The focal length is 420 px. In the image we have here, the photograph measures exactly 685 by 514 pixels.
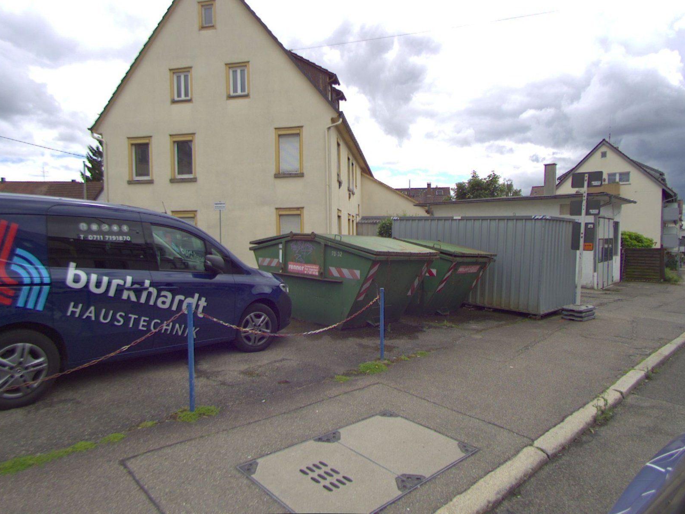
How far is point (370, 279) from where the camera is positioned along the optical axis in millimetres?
6782

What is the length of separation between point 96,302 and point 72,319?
0.25 metres

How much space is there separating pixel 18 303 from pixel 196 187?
14.7 meters

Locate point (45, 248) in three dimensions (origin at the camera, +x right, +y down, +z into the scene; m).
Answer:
(-2.63, -0.08, 3.62)

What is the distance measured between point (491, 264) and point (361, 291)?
14.7 ft

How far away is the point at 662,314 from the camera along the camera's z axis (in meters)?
10.9

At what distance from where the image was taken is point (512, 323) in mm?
8313

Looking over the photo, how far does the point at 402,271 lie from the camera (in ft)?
24.0

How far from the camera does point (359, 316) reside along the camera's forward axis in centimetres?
723

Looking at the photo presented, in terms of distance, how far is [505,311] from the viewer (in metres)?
9.75

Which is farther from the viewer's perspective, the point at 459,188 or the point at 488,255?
the point at 459,188

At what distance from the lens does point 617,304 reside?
1229 centimetres

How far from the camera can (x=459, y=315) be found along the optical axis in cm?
884

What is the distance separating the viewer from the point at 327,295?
728 centimetres

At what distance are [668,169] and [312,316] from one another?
56.9 metres

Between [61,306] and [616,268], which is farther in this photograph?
[616,268]

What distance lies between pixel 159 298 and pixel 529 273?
785 centimetres

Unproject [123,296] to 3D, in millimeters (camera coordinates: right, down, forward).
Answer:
(-2163, 378, 4086)

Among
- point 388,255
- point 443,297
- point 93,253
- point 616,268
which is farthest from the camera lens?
point 616,268

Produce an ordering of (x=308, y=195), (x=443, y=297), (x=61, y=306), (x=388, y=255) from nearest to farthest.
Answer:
(x=61, y=306)
(x=388, y=255)
(x=443, y=297)
(x=308, y=195)

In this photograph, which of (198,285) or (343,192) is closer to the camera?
(198,285)

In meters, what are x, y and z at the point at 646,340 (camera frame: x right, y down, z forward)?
(5.13, 1.35, 7.51)

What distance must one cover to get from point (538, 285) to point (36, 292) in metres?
9.76
